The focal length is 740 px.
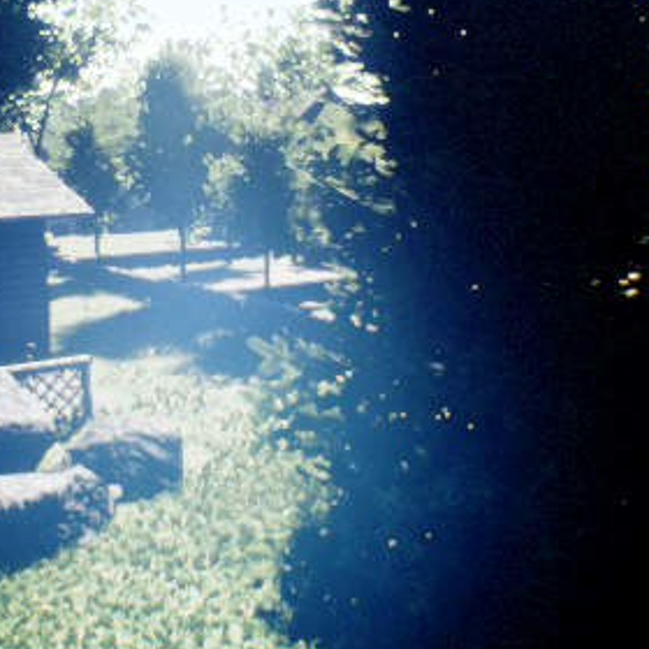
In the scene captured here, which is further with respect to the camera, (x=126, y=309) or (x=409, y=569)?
(x=126, y=309)

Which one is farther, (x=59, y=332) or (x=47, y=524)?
(x=59, y=332)

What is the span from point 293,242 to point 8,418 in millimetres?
12986

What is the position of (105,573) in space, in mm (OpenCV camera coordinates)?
(-2298, 2507, 7913)

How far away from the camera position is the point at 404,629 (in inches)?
281

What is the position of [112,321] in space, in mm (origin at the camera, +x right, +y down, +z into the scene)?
(-6437, -132, 21974)

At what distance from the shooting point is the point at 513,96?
670 cm

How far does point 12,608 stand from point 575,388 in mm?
5409

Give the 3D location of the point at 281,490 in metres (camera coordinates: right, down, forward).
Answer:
(-0.63, 2.03, 10.06)

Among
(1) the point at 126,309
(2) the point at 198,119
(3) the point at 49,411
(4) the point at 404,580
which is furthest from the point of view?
(2) the point at 198,119

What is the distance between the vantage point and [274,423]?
41.5ft

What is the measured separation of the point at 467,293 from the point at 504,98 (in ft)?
5.48

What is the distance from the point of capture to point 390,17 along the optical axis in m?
7.07

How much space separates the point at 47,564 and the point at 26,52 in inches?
1851

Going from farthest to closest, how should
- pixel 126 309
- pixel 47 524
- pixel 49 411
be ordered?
pixel 126 309, pixel 49 411, pixel 47 524

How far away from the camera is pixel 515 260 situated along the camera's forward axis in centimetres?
658

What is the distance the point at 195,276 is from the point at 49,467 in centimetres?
2210

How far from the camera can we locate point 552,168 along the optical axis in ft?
22.8

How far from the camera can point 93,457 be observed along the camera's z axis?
9.96 metres

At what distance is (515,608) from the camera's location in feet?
20.2

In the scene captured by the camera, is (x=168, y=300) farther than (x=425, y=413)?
Yes

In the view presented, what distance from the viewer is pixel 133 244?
52.1m

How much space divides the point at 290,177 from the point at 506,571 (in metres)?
15.2
